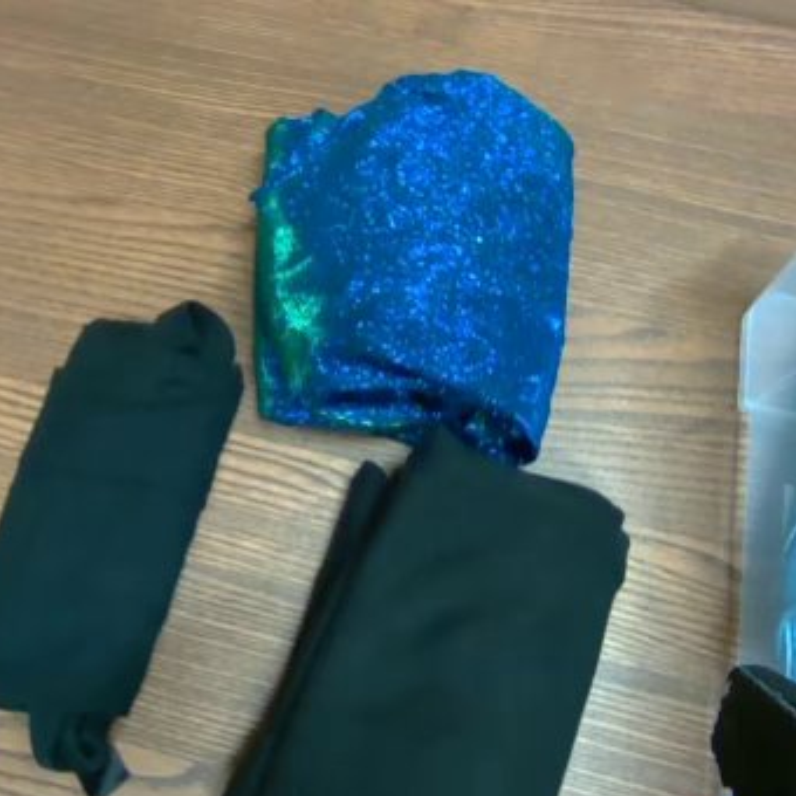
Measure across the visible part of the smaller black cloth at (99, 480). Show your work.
True span ≈ 19.1 cm
Edges: (28, 712), (149, 321)
Apparent span = √((149 − 28)² + (712 − 321)²) = 409 px
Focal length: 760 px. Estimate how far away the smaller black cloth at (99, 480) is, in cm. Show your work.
Distance from the camera = focal length × true span ÷ apparent span = 760 × 19.1 ÷ 409 = 35.5 cm
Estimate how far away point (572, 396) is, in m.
0.424
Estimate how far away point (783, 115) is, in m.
0.495
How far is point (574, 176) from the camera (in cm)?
47.2
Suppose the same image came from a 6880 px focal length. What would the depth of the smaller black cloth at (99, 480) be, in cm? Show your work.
Distance from the camera = focal length × true span ÷ apparent span = 6880 × 19.1 ÷ 409 = 321.3 cm
